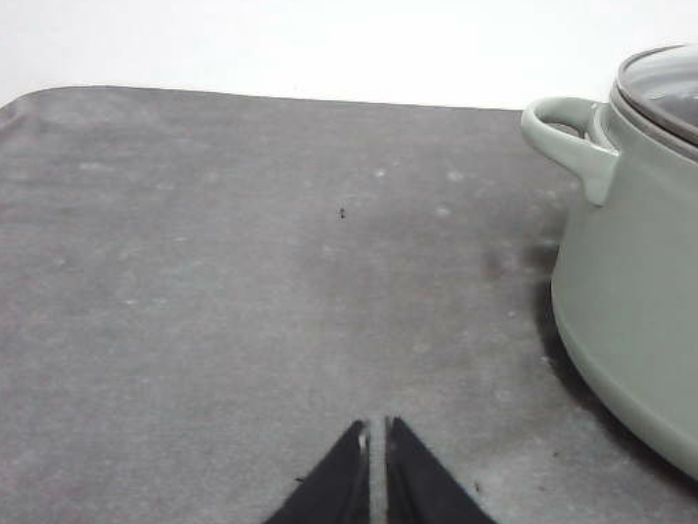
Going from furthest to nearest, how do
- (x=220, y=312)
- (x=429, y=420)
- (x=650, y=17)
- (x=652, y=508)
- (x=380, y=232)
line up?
(x=650, y=17) > (x=380, y=232) > (x=220, y=312) > (x=429, y=420) > (x=652, y=508)

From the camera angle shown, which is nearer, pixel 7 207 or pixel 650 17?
pixel 7 207

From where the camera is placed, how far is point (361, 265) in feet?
1.352

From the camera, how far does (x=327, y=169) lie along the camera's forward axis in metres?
0.552

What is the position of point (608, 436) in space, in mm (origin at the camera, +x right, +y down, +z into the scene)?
(121, 82, 282)

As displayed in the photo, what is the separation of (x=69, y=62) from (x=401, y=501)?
745mm

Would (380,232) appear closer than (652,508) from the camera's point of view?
No

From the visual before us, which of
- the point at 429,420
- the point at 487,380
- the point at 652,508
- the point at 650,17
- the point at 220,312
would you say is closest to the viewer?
the point at 652,508

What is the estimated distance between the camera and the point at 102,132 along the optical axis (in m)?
0.609

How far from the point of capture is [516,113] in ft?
2.342

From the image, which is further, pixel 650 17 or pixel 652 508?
pixel 650 17

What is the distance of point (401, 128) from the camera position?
2.143ft

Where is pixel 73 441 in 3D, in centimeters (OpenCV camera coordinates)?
(-11.9, 7.8, 27.7)

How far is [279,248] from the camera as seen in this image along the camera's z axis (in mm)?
428

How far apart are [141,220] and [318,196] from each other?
13.3 centimetres

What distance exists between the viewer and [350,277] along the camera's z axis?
1.305ft

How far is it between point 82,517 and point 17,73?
2.070 ft

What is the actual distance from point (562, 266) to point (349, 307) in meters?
0.126

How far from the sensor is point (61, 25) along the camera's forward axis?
0.699m

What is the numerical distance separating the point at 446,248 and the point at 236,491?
0.775 feet

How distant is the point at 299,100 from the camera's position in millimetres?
724

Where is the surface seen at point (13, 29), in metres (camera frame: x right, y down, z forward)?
(-0.358, -0.248, 0.703)

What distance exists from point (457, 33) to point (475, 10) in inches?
1.15
